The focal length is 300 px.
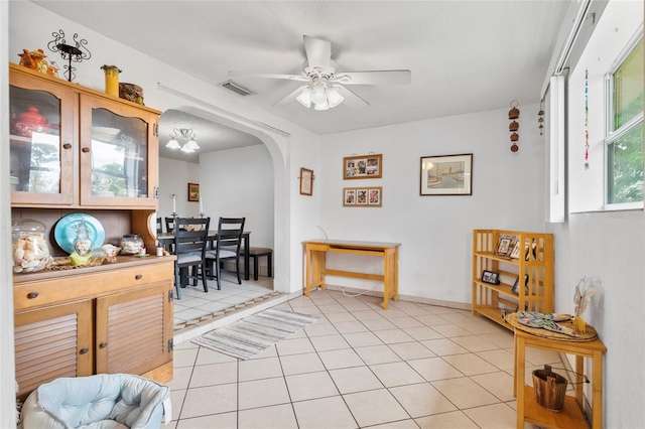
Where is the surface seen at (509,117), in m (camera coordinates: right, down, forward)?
(1.96, -1.02, 3.10)

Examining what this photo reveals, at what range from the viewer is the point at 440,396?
1.85 metres

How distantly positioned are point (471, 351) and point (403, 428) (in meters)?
1.20

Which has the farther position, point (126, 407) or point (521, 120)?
point (521, 120)

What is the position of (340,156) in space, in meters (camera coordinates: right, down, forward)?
(0.26, -0.87, 4.43)

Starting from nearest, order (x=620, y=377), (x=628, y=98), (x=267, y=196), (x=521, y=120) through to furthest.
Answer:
(x=620, y=377) < (x=628, y=98) < (x=521, y=120) < (x=267, y=196)

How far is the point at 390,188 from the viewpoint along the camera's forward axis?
160 inches

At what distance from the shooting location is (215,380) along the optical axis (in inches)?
79.5

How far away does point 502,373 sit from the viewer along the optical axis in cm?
212

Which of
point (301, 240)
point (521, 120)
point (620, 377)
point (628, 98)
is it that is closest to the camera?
point (620, 377)

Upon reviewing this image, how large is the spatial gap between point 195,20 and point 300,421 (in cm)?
247

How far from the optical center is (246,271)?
15.2ft

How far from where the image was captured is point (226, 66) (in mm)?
2445

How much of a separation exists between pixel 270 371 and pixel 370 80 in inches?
85.9

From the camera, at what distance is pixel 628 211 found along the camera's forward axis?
1.18 m

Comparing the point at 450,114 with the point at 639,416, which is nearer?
the point at 639,416

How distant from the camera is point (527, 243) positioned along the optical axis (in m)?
2.83

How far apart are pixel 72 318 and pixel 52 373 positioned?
0.81 ft

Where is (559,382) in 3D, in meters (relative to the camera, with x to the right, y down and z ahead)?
(1.25, 0.88, 1.56)

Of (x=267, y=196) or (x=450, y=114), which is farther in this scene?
(x=267, y=196)

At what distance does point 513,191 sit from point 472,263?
3.06 feet

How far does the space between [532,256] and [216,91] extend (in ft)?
11.0

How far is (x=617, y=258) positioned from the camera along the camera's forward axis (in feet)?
4.14
